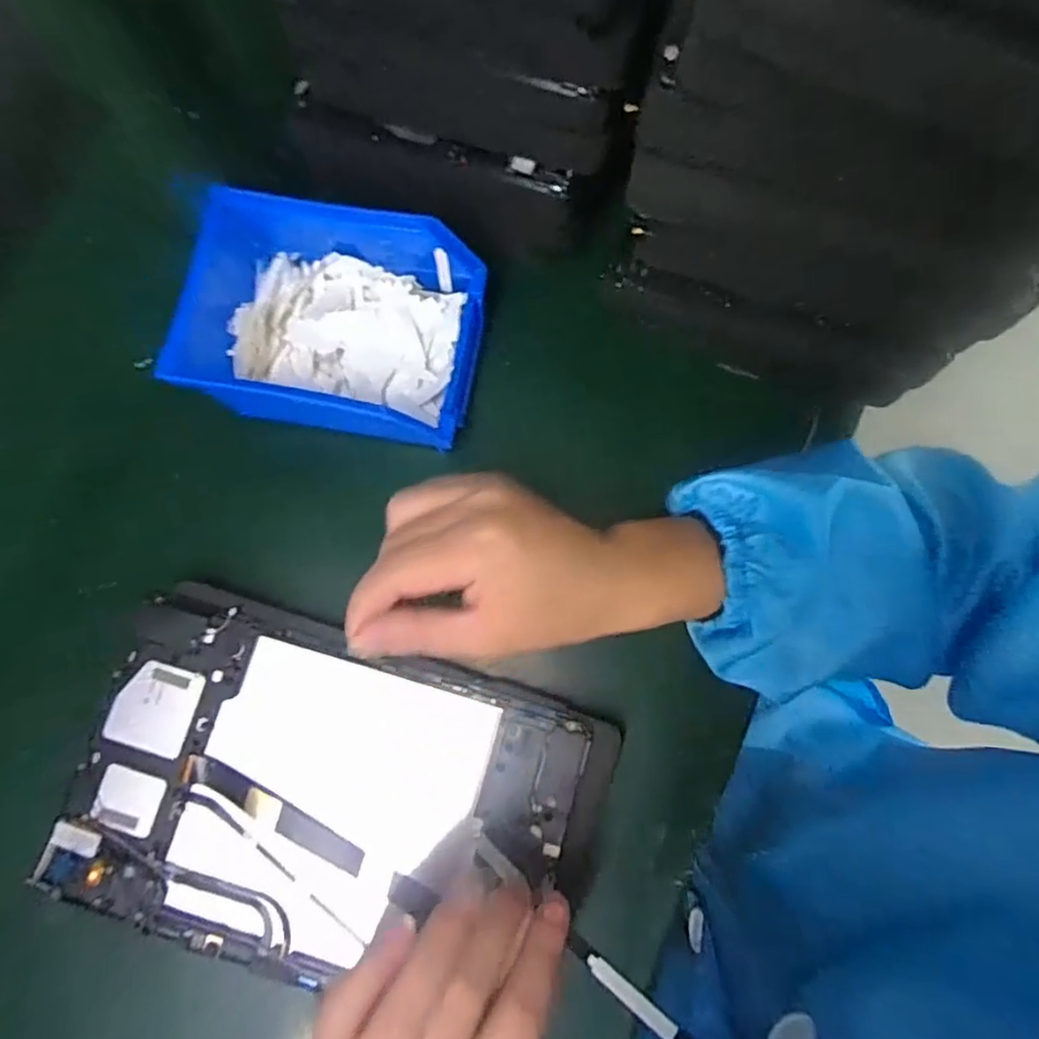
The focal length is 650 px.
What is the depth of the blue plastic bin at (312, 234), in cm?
34.9
